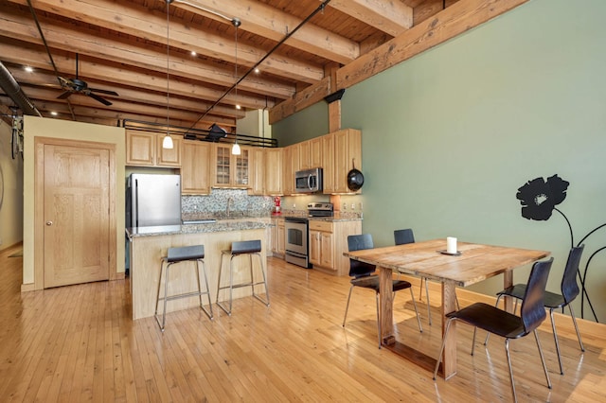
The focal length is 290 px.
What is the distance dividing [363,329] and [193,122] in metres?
7.97

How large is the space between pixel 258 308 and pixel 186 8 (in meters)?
3.77

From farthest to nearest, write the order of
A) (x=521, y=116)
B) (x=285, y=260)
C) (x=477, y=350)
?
1. (x=285, y=260)
2. (x=521, y=116)
3. (x=477, y=350)

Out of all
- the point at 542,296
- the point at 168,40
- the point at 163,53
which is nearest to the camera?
the point at 542,296

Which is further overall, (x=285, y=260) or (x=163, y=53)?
(x=285, y=260)

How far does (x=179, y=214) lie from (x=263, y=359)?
3.78 m

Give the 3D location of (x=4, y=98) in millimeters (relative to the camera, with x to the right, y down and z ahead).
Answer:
(-6640, -2283, 6438)

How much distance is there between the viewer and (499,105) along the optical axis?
10.8ft

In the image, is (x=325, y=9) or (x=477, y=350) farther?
(x=325, y=9)

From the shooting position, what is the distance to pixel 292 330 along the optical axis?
2.84 meters

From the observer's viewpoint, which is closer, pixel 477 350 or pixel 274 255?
pixel 477 350

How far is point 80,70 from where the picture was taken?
5074 mm

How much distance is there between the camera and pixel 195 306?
11.6ft

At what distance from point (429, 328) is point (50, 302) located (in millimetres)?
4524

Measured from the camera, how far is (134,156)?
516 centimetres

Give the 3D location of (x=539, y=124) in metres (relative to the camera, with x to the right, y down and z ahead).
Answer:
(2.45, -0.80, 3.01)

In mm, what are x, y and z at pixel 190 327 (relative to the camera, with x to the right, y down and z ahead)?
(-1133, 1277, 2926)

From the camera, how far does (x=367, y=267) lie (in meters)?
3.07

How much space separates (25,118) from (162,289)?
330 centimetres

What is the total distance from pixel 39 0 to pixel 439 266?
16.1 ft

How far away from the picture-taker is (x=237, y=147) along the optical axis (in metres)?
4.16

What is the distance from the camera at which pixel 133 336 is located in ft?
9.04

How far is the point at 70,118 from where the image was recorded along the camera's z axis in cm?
823
